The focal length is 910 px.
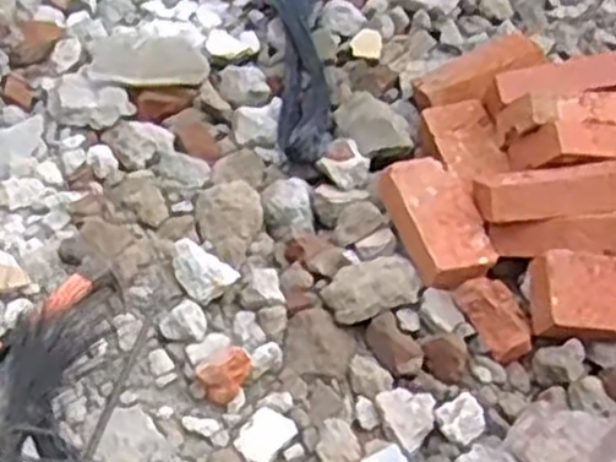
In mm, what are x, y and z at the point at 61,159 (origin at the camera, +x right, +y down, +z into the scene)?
(-306, -89, 1119)

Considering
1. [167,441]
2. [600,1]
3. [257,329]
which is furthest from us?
[600,1]

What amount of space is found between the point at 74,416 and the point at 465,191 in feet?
1.641

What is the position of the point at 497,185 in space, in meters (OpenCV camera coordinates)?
(0.207, -0.049, 1.009)

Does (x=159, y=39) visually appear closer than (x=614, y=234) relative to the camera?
No

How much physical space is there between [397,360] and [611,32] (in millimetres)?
748

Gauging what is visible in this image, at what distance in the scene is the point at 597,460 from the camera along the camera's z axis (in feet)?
2.774

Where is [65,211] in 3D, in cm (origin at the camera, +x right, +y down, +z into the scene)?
(-28.3, -2.3, 104.9)

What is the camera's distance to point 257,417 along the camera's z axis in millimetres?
882

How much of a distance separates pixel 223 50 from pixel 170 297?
478mm

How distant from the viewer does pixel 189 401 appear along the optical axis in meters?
0.891

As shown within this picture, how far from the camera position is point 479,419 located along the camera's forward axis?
0.878m

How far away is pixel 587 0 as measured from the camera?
1460mm

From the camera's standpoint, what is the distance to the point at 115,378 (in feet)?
2.933

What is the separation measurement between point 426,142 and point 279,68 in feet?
0.945

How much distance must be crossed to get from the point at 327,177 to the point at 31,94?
1.402ft

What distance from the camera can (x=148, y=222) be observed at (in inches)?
41.34

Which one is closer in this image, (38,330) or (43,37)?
(38,330)

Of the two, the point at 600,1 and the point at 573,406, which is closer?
the point at 573,406

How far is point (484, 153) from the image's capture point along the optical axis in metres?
1.117

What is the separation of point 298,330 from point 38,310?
26.7 cm

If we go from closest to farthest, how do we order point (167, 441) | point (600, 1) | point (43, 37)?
1. point (167, 441)
2. point (43, 37)
3. point (600, 1)

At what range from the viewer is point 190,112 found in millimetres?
1212
